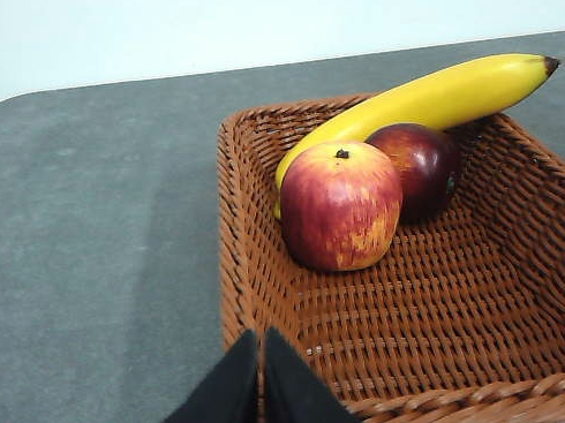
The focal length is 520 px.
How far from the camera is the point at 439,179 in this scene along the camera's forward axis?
326 millimetres

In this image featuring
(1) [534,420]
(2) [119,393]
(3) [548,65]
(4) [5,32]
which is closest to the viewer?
(1) [534,420]

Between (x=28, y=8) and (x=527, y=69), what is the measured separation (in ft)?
1.822

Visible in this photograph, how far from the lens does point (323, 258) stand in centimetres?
29.7

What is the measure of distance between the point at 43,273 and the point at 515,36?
68.1 centimetres

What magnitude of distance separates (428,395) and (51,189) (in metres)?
0.370

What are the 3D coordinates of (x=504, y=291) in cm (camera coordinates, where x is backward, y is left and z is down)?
(-29.4, -12.2, 4.4)

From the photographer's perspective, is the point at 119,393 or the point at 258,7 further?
the point at 258,7

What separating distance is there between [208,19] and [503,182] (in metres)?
0.456

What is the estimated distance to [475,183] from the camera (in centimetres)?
35.7

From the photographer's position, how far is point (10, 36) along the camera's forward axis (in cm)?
62.8

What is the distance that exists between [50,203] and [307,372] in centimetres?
38.1

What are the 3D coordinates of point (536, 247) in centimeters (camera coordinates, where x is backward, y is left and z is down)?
(-29.3, -13.9, 2.0)

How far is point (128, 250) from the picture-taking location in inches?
14.22

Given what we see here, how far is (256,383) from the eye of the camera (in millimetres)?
107

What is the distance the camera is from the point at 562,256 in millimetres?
276

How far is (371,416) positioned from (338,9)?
0.602m

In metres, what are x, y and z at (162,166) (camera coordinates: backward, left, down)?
(-0.467, 0.108, -0.041)

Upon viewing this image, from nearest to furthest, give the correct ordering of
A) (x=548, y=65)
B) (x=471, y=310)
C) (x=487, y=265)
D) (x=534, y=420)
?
(x=534, y=420)
(x=471, y=310)
(x=487, y=265)
(x=548, y=65)

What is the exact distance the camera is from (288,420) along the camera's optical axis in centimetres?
8.4

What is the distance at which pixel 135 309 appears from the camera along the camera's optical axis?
1.016 feet

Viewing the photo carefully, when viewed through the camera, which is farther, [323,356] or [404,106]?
[404,106]
